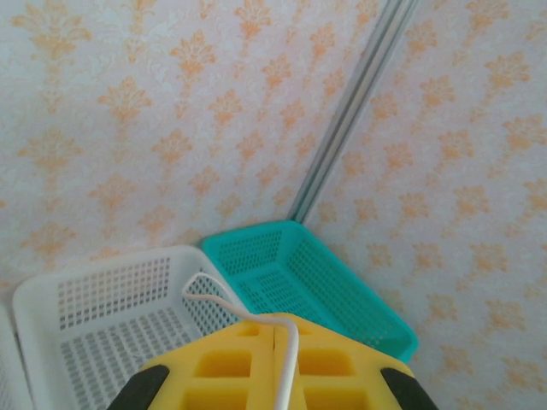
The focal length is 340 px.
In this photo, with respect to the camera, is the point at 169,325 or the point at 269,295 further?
the point at 269,295

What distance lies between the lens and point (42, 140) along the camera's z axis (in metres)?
0.341

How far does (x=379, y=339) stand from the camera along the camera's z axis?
0.621m

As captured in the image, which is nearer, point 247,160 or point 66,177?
point 66,177

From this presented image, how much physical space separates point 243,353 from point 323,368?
18 millimetres

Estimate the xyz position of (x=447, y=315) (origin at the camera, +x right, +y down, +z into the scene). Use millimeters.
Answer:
(314, 194, 588)

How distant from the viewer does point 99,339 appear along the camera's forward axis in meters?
0.489

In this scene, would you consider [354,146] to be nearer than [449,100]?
No

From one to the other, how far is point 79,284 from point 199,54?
1.138ft

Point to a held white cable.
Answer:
(291, 359)

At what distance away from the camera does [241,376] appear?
7.3cm

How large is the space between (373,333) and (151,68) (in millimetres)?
572

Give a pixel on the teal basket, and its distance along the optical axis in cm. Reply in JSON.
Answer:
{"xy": [316, 282], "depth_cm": 71.3}

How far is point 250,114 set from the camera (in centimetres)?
51.1

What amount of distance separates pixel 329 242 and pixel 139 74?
0.519 m

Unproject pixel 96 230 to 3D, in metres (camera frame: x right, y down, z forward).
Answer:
(-0.235, 0.033, 0.453)

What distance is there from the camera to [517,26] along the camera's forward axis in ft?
1.531

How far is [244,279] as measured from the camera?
69.6 cm

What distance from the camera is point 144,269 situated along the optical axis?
0.529 m
